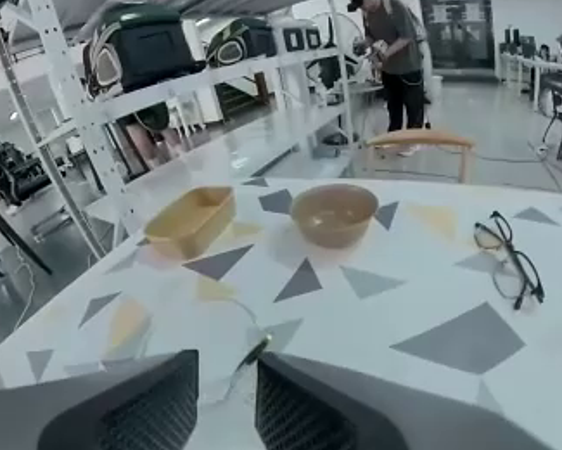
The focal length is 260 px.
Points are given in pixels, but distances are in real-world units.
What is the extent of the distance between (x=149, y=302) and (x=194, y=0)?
146.9cm

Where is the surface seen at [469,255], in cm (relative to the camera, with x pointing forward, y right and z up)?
(28.8, 22.7, -3.5)

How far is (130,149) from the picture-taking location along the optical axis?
265.1 centimetres

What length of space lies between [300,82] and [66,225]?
2.46m

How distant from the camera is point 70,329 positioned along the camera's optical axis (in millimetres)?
275

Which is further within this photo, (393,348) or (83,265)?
(83,265)

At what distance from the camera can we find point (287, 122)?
5.600 feet

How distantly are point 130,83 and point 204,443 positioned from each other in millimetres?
833

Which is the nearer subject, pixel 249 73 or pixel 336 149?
pixel 249 73

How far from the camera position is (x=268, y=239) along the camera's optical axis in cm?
38.5

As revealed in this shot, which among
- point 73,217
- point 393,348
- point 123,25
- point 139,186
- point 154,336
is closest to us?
point 393,348

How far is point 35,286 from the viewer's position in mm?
1172

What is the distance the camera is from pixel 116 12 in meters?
0.54

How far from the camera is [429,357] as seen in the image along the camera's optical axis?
20.2 centimetres

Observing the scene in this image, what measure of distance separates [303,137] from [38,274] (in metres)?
1.91

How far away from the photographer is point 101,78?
0.65m

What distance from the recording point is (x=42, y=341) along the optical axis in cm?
25.5

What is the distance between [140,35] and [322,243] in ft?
2.54

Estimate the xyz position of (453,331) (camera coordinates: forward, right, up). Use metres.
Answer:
(0.217, 0.162, -0.096)

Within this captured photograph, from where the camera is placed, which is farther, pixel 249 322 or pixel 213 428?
pixel 249 322

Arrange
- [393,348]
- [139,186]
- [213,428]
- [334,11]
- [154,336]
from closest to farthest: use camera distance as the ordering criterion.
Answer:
[213,428]
[393,348]
[154,336]
[139,186]
[334,11]

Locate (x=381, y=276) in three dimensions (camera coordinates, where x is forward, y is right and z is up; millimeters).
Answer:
(291, 114, -57)

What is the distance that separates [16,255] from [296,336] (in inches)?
103.36
